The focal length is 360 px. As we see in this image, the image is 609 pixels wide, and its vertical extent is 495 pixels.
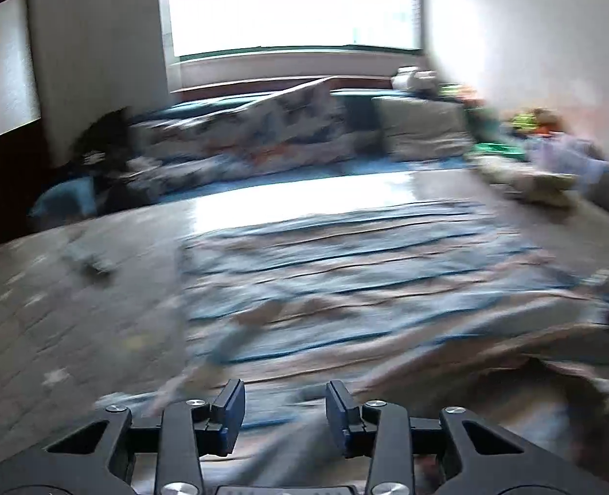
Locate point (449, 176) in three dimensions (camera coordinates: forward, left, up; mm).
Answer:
(656, -280, 144)

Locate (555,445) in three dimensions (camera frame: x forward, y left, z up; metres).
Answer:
(0.165, -0.166, -0.118)

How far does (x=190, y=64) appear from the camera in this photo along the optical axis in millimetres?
2299

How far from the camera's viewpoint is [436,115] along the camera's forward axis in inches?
80.45

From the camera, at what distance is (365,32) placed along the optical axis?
261.9 cm

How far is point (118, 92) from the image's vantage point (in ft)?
5.66

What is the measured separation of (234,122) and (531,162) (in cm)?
165.5

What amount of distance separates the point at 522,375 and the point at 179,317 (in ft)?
0.95

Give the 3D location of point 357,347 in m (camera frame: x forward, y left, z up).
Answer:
(0.267, -0.041, -0.075)

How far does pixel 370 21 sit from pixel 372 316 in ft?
10.07

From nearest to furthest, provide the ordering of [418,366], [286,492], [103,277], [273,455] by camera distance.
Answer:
[286,492] < [273,455] < [418,366] < [103,277]

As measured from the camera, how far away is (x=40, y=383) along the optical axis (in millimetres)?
227

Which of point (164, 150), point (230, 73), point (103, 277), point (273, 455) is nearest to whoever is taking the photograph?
point (273, 455)

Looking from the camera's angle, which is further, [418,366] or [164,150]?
[164,150]

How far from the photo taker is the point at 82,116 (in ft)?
5.58

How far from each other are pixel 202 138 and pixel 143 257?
1.51 meters

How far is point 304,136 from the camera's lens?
6.242 feet

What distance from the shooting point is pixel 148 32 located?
5.373ft

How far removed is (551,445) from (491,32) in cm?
271.8

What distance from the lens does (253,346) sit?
270mm

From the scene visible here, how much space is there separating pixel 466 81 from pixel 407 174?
2.35 meters

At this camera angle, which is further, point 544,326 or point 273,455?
point 544,326

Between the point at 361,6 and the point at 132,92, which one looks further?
the point at 361,6
